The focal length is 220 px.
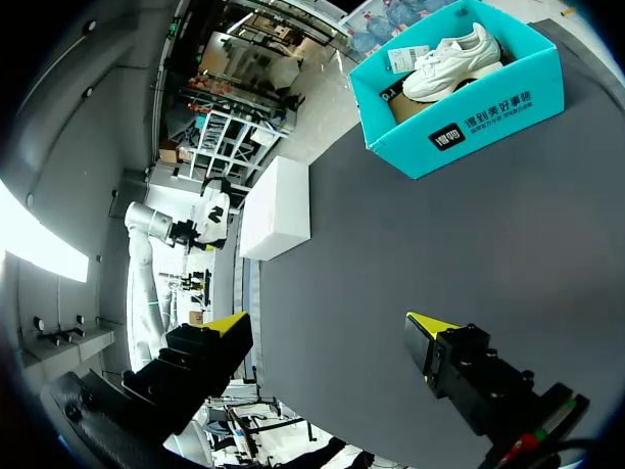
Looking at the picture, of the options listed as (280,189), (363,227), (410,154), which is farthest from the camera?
(280,189)

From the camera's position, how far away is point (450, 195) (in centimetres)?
34.3

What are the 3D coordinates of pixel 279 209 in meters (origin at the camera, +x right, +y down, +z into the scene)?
(-0.108, -0.079, 0.687)

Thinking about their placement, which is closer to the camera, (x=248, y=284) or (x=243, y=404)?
(x=248, y=284)

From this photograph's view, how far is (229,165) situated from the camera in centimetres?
422.6

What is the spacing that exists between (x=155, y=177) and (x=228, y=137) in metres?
2.008

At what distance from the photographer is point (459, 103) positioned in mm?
213

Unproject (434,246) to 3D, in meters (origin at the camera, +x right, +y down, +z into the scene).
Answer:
(0.231, 0.023, 0.361)

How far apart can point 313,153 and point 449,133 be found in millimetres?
2380

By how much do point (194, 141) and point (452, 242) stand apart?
13.614ft

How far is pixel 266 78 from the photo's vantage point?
3973 millimetres

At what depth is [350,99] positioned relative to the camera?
203.9 cm

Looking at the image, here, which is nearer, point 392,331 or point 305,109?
point 392,331

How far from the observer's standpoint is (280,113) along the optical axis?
3.138 meters

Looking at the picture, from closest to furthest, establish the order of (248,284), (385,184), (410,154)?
1. (410,154)
2. (385,184)
3. (248,284)

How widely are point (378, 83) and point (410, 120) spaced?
0.294 meters

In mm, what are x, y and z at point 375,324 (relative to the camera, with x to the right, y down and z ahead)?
(141, 205, 444)

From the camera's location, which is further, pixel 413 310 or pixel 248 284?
pixel 248 284

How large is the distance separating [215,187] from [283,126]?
157.9 centimetres

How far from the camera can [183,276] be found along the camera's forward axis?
1553mm

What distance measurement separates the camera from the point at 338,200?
0.636m

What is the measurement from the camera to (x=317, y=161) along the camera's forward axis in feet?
2.576

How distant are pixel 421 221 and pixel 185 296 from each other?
14.574ft
